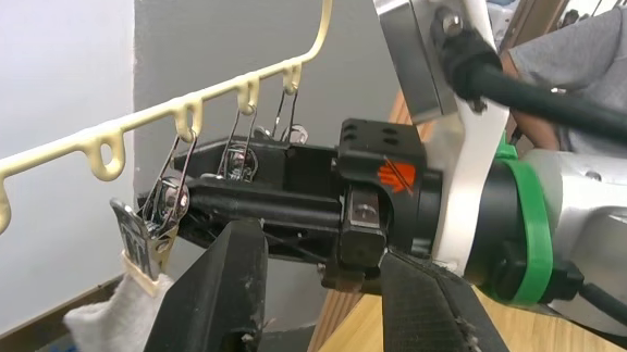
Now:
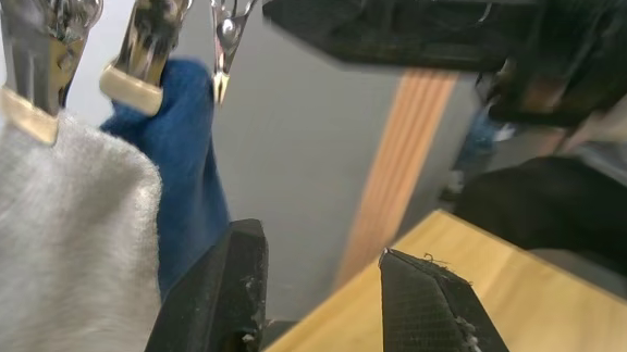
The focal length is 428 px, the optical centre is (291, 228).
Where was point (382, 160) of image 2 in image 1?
hidden
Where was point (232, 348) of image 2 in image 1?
on the gripper
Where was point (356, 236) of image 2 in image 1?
hidden
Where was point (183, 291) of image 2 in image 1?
on the gripper
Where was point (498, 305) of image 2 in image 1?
hidden
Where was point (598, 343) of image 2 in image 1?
out of view
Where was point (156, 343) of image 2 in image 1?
on the gripper
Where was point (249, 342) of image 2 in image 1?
on the gripper
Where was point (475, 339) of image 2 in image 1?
on the gripper
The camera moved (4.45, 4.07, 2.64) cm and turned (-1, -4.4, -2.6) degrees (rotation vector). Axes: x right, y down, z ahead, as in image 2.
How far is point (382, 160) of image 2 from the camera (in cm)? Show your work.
Match in image 1: hidden, so can't triangulate
Depth ≈ 45.8 cm
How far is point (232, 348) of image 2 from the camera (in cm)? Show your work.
Match in image 1: it moves with the camera, so can't triangulate
Depth ≈ 6.5 cm
